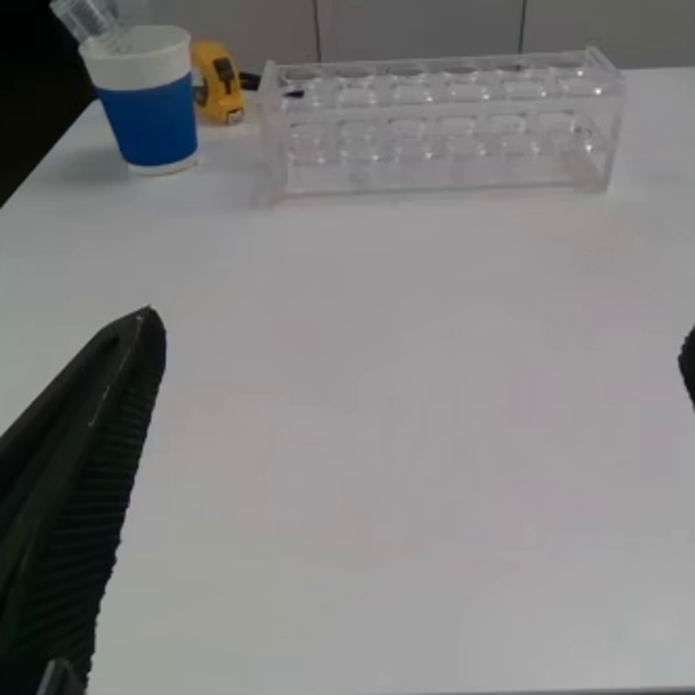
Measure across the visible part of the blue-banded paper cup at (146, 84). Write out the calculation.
Physical size ≈ 10.6 cm
Edges: (130, 30), (172, 172)
Size in pixels = √((172 − 130)² + (172 − 30)²) = 148 px
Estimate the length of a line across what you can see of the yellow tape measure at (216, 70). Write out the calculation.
Physical size ≈ 6.5 cm
Edges: (215, 42), (220, 121)
Size in pixels = √((220 − 215)² + (121 − 42)²) = 79 px
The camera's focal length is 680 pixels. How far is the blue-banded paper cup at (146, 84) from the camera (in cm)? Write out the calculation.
Distance = focal length × physical size / size in pixels = 680 × 10.6 / 148 = 48.7 cm
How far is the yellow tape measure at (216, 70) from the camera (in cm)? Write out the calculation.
Distance = focal length × physical size / size in pixels = 680 × 6.5 / 79 = 55.9 cm
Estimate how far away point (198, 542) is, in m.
0.26
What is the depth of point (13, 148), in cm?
246.0
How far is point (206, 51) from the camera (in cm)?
57.3
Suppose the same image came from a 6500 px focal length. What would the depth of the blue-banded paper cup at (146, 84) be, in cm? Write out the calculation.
Distance = focal length × physical size / size in pixels = 6500 × 10.6 / 148 = 465.5 cm
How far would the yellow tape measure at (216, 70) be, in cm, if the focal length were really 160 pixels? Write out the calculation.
Distance = focal length × physical size / size in pixels = 160 × 6.5 / 79 = 13.2 cm
